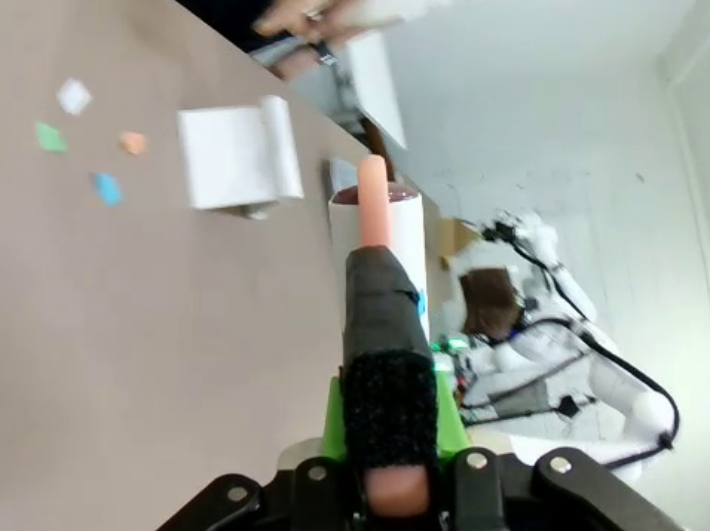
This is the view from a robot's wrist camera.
Question: How far off is the spot at pixel <593, 297> from whoever took this picture (centimeters)? A rough figure will do.
Answer: 390 cm.

Question: How far off is the spot at pixel <15, 521> from whoever took this picture (centimeters)? A rough figure will do.
Answer: 25 cm.

Question: How far off is the spot at pixel <171, 181> from whoever took this picture (centimeters)? A rough figure will do.
Answer: 49 cm.

